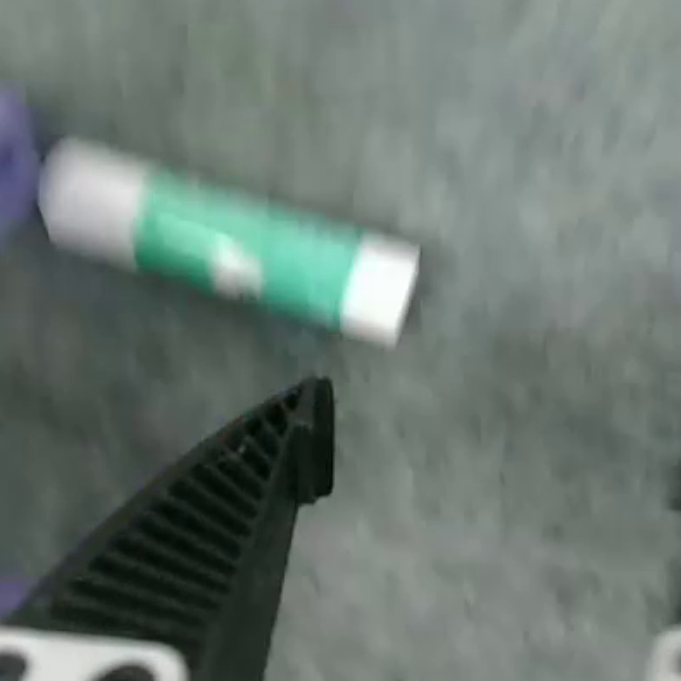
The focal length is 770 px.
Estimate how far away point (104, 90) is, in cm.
19.0
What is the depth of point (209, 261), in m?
0.166
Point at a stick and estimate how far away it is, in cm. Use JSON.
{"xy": [230, 242], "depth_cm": 16.5}
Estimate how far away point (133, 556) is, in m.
0.090
